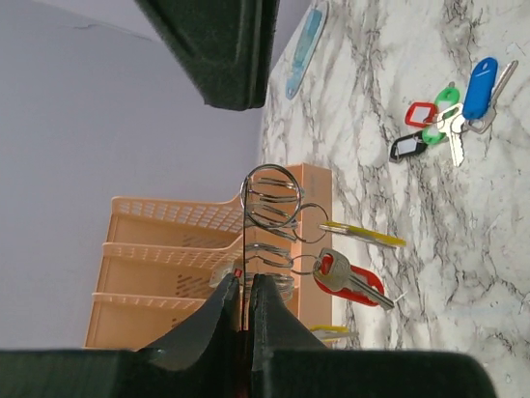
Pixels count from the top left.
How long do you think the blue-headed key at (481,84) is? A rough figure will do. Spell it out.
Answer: forty-seven millimetres
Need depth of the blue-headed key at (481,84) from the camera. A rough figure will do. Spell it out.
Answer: two hundred eighty-seven millimetres
